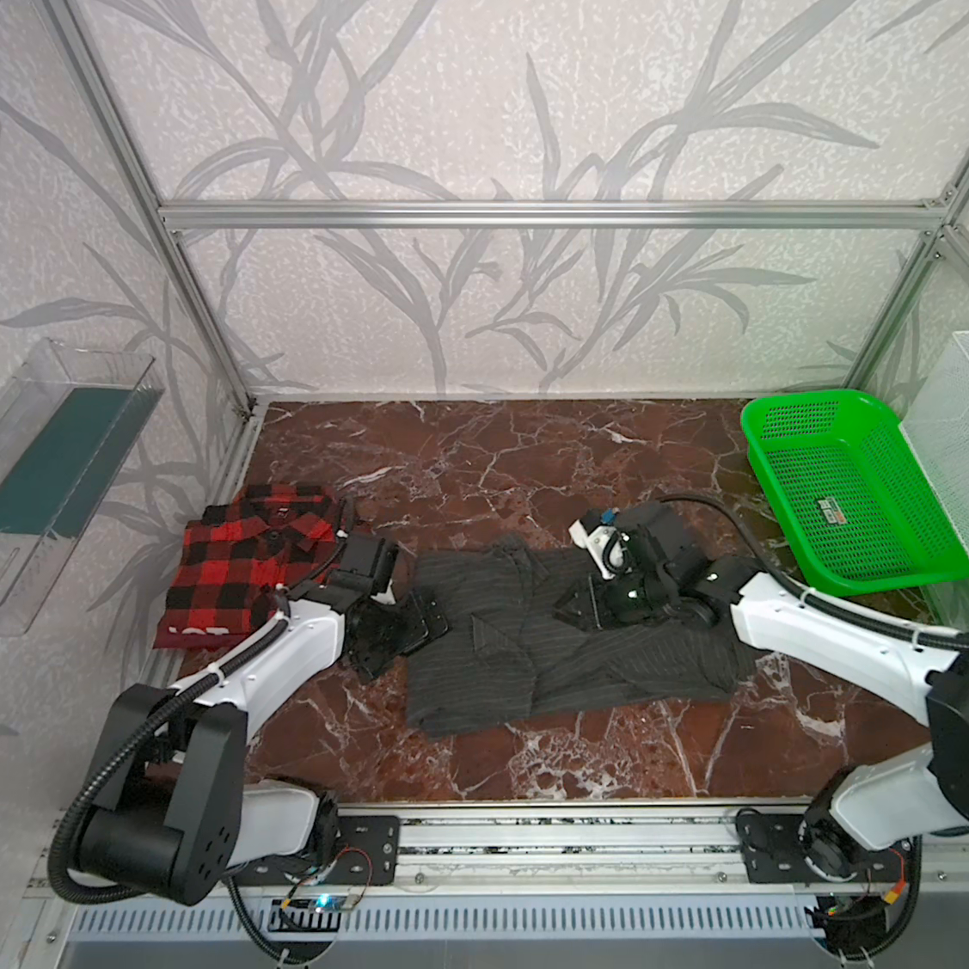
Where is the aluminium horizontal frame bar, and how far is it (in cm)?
(259, 212), 95.8 cm
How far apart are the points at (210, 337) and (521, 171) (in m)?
0.620
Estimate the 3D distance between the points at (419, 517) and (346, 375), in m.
0.359
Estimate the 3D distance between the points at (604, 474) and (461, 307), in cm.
39.4
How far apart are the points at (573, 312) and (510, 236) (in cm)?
18.9
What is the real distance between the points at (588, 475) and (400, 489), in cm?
33.4
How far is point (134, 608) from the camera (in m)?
0.952
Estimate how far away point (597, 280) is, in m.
1.096
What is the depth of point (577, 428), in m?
1.205
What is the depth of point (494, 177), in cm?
95.3
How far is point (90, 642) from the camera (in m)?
0.855
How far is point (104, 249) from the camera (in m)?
0.885
